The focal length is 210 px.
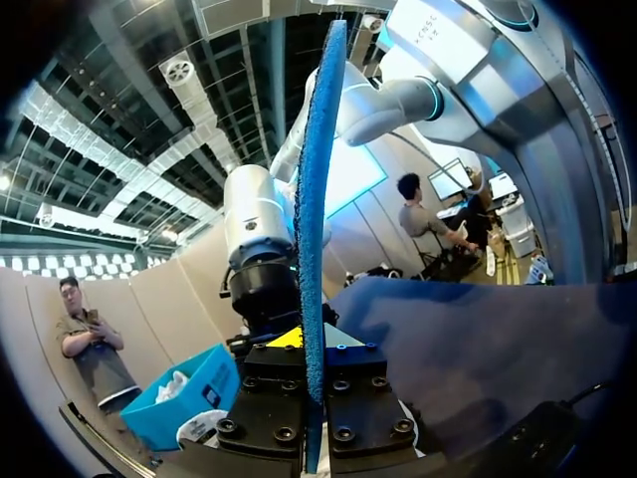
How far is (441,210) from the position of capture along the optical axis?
7.490 ft

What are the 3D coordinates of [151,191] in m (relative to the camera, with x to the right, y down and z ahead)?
(-4.042, -1.277, 3.871)

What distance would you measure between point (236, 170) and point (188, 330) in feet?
8.247

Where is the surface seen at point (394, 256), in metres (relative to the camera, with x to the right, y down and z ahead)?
(0.839, 0.136, 2.165)

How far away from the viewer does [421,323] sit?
0.376 meters

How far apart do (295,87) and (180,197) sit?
164.30 inches

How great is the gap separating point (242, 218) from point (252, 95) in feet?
16.804

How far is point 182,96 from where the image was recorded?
7.928 feet

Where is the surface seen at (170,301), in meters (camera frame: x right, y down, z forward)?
(-1.779, 0.699, 2.046)

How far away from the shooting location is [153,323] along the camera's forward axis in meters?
1.740

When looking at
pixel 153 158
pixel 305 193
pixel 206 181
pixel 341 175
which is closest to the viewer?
pixel 305 193

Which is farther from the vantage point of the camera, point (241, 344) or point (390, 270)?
point (390, 270)

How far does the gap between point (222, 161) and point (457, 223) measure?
5.155 metres

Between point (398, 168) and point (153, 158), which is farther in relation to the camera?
point (153, 158)

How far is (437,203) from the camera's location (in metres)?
2.289

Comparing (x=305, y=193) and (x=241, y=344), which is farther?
(x=241, y=344)

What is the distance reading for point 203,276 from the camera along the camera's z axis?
2.380 meters

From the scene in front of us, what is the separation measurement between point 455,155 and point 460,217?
3.316 ft

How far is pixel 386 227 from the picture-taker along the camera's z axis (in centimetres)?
216.3

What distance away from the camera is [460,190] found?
195.5 centimetres

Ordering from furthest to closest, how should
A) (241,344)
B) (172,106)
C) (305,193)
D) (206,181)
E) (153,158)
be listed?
(206,181) → (153,158) → (172,106) → (241,344) → (305,193)

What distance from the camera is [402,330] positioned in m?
0.397

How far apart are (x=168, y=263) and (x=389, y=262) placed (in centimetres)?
271.1
